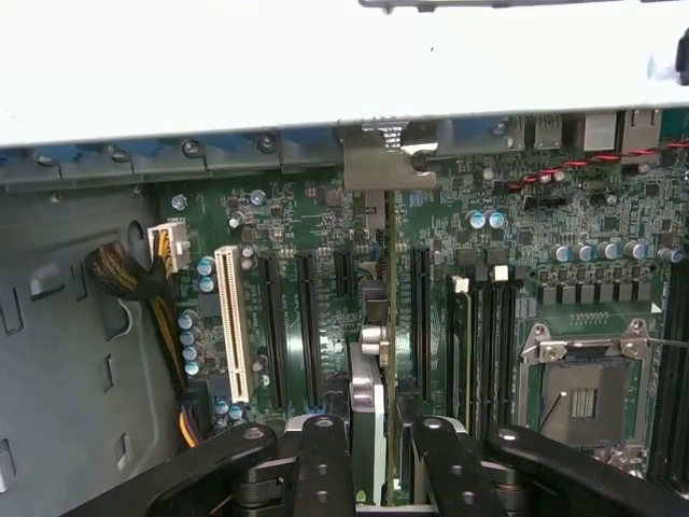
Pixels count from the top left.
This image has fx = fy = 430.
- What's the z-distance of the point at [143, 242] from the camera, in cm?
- 22 cm
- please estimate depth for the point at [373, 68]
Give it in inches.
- 3 in
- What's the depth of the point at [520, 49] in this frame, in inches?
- 3 in
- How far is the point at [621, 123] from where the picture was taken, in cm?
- 19 cm
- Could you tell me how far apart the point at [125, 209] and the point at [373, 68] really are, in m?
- 0.17 m
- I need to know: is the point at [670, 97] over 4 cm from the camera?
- yes
